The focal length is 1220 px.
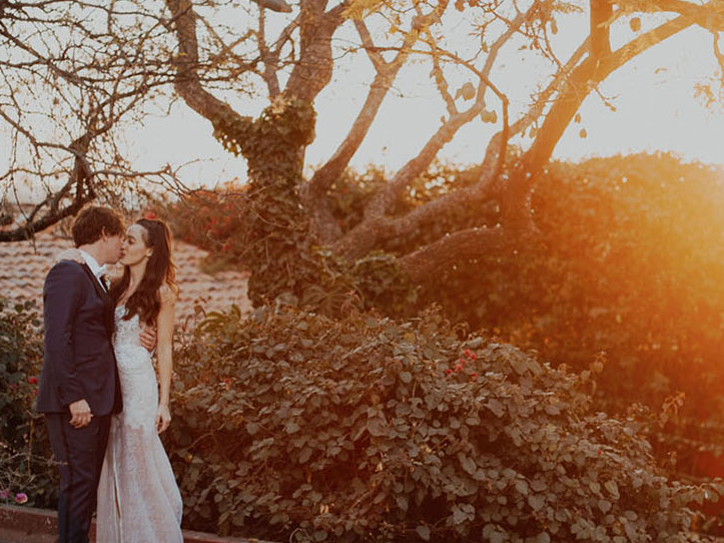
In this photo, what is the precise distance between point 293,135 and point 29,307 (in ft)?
9.12

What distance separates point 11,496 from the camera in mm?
8063

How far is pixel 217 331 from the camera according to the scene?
8631mm

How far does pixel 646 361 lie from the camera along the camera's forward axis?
1253 cm

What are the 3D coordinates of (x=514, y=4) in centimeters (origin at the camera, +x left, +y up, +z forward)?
(-127, 223, 1016)

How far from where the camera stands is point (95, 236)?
6.16 meters

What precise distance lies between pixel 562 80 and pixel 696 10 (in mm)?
1229

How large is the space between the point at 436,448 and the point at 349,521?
609mm

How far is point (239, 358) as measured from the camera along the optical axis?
25.9 ft

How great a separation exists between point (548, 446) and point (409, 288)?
6101 mm

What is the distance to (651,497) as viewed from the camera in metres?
7.11

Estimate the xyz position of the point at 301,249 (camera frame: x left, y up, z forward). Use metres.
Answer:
(0.53, 0.19, 11.08)

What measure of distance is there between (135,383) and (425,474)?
1540 mm

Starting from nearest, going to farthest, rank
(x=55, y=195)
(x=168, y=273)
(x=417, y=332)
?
(x=168, y=273) → (x=417, y=332) → (x=55, y=195)

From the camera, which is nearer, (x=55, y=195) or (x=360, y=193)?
(x=55, y=195)

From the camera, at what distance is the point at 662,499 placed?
7044 mm

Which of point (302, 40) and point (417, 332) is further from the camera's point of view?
point (302, 40)

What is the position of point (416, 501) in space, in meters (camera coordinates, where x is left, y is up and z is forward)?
(-0.29, -1.24, 6.58)

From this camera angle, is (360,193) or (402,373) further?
(360,193)

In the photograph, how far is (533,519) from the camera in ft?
21.9

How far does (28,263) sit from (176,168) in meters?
10.7

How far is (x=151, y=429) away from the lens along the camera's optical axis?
6269 mm

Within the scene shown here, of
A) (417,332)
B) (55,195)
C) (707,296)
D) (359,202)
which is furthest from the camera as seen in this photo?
(359,202)
